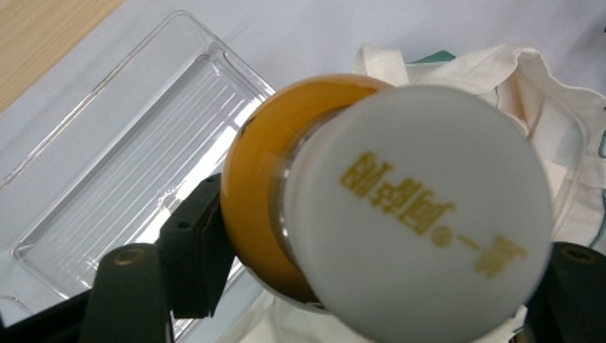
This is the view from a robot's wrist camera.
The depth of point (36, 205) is 276 mm.
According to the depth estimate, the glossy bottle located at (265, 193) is 75 mm from the camera.
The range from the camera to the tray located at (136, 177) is 285 mm.
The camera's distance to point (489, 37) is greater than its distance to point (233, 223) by 240 mm.
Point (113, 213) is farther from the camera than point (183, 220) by 208 mm.
